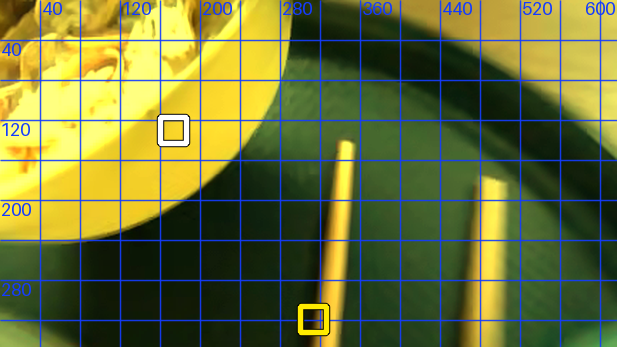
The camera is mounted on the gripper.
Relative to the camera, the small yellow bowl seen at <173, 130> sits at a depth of 78 millimetres.
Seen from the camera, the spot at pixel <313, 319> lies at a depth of 151 millimetres.
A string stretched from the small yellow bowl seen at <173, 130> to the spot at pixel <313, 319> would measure 94 millimetres.
